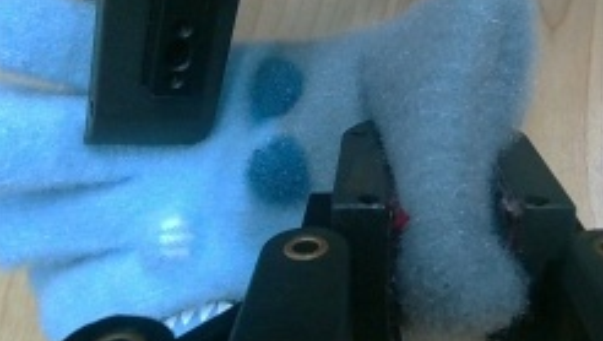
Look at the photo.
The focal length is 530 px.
Along the camera's viewing axis, the spot at pixel (454, 82) is 8.9 cm out.
Comparing the spot at pixel (131, 77) with the spot at pixel (471, 261), the object at greater depth is the spot at pixel (131, 77).
The depth of the spot at pixel (437, 111) is 8.8 cm.
Between the spot at pixel (577, 244) and the spot at pixel (6, 153), the nearer to the camera turns out to be the spot at pixel (577, 244).
The distance of the spot at pixel (381, 62) from the spot at pixel (577, 244) is about 5.4 cm.
The distance separating the spot at pixel (454, 82) and the spot at pixel (471, 261) is roughly 3.1 cm.
From the viewpoint of this photo, the spot at pixel (381, 62) is 10.6 cm away.
The spot at pixel (6, 153) lies at a distance from the spot at pixel (131, 77) of about 3.0 cm.
